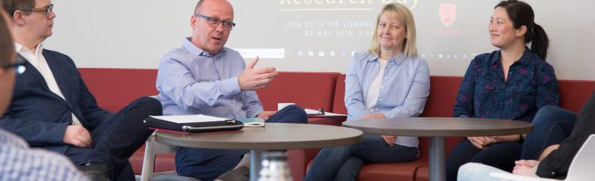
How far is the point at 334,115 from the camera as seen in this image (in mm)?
4501

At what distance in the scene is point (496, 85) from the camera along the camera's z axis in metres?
4.27

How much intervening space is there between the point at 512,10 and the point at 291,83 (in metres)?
1.38

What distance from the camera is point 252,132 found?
2912 millimetres

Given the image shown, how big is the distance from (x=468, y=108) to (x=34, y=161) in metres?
3.56

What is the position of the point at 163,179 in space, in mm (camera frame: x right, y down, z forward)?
(-545, 364, 3492)

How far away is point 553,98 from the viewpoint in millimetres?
4198

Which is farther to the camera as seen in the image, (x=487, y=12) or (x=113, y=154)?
(x=487, y=12)

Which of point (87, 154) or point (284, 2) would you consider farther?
point (284, 2)

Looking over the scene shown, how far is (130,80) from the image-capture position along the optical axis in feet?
17.5

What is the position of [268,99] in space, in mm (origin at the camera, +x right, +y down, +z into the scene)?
(-171, 51, 5011)

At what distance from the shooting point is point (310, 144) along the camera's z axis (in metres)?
2.62

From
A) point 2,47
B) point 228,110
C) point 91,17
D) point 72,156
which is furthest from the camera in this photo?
point 91,17

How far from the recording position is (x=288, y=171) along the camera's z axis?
1535 mm

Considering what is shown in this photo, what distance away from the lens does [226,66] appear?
4.11 m

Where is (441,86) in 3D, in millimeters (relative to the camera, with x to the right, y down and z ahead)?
(797, -21, 4657)

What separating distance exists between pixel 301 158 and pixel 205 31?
0.82 m

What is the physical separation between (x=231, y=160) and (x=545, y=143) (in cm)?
134

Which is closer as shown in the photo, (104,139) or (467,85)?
(104,139)

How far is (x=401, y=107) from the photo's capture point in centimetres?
446

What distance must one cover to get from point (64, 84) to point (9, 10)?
0.36m

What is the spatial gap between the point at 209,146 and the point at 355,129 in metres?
0.88

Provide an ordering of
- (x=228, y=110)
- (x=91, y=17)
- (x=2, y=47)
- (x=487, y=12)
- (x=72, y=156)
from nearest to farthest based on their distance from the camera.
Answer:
(x=2, y=47)
(x=72, y=156)
(x=228, y=110)
(x=487, y=12)
(x=91, y=17)
